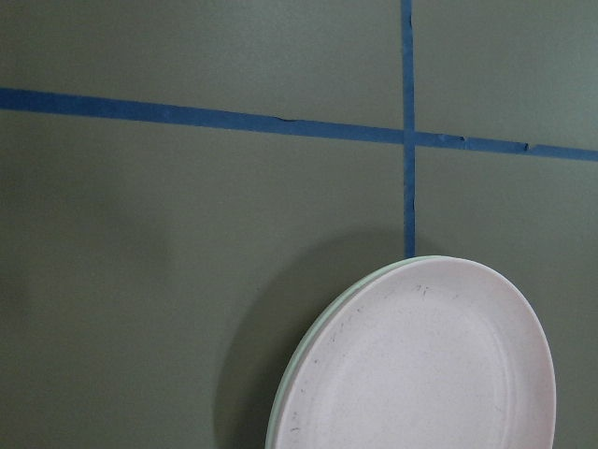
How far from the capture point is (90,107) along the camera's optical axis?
217mm

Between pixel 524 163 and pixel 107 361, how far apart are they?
0.335 m

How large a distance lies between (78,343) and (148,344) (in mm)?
34

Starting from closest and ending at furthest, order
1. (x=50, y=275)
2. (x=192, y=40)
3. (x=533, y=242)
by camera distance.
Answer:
(x=50, y=275) < (x=192, y=40) < (x=533, y=242)

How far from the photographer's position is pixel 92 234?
21.9cm

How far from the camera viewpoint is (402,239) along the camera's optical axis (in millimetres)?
302

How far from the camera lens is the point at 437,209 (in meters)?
0.316

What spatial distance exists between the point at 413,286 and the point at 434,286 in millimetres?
18

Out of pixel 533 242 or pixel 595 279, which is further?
pixel 595 279

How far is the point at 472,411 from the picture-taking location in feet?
1.017

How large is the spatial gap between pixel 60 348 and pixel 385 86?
0.815 feet

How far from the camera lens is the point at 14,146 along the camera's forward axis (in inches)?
8.02

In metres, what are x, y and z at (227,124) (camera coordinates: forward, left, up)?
(0.248, 0.041, 0.058)

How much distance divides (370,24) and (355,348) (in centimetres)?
21.1

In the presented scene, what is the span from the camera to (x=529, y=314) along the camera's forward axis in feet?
1.022

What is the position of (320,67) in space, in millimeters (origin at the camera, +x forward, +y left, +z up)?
(273, -14, 100)

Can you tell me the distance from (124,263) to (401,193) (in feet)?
0.602

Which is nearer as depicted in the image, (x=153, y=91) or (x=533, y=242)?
(x=153, y=91)

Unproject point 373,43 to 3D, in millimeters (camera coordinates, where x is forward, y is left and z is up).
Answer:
(290, -50, 122)

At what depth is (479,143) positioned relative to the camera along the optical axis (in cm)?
33.3

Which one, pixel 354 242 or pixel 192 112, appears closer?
pixel 192 112

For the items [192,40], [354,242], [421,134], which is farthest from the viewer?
[421,134]

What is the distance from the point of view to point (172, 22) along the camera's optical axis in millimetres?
234
